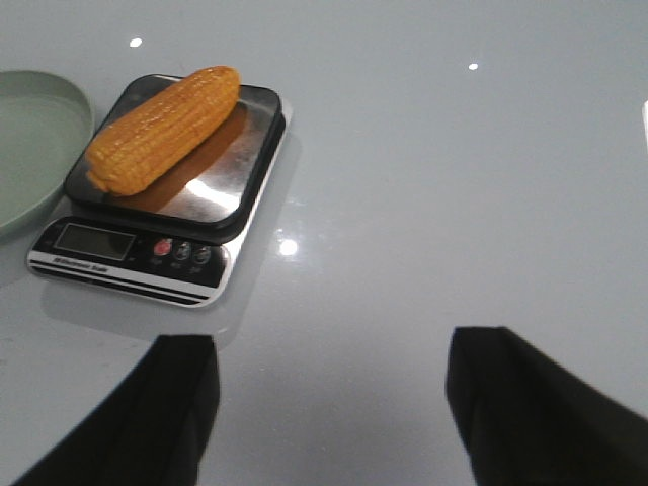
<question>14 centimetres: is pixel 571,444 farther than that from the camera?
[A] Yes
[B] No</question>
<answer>B</answer>
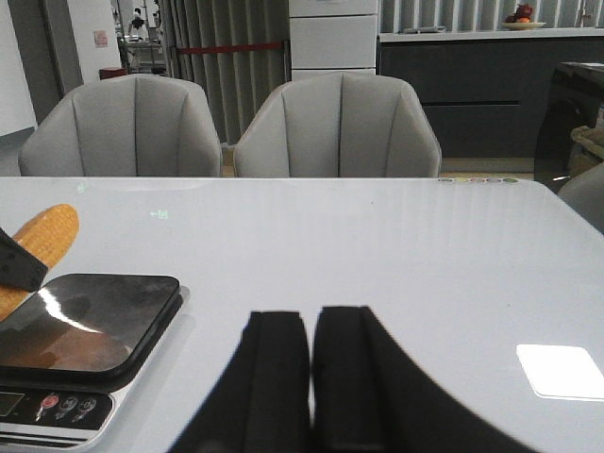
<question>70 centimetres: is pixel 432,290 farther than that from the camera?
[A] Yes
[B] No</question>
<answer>B</answer>
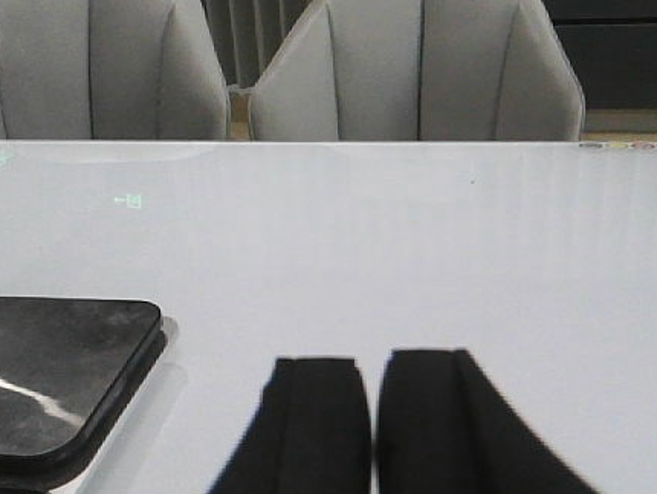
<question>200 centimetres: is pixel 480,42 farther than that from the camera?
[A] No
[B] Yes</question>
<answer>A</answer>
